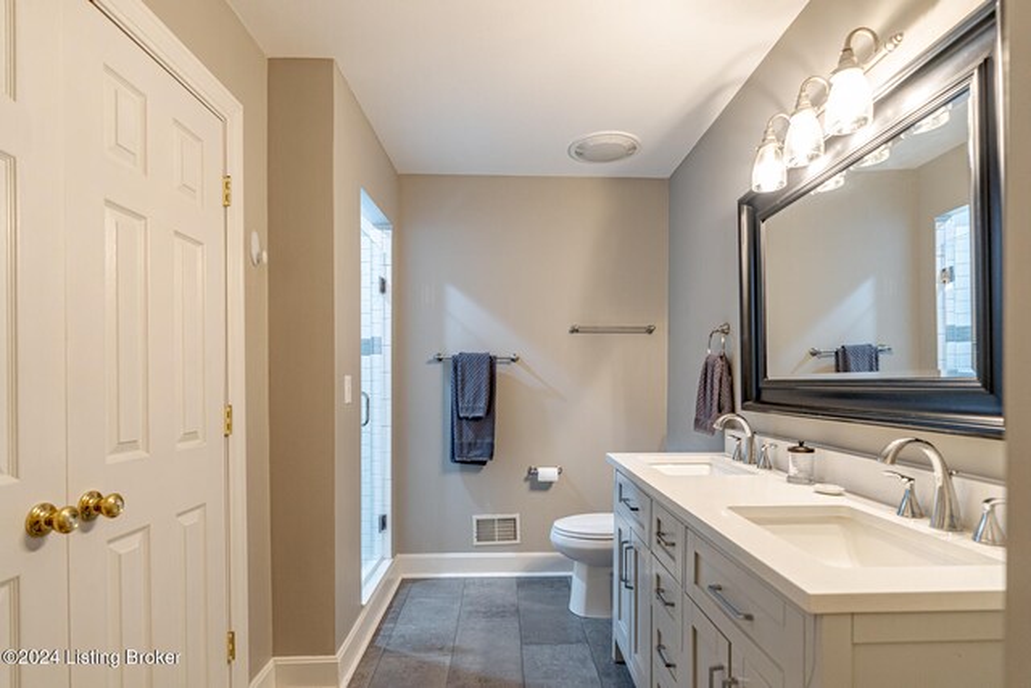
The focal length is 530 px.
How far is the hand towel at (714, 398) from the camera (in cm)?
233.6
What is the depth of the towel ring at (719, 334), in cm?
237.7
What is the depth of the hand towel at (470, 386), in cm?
303.1
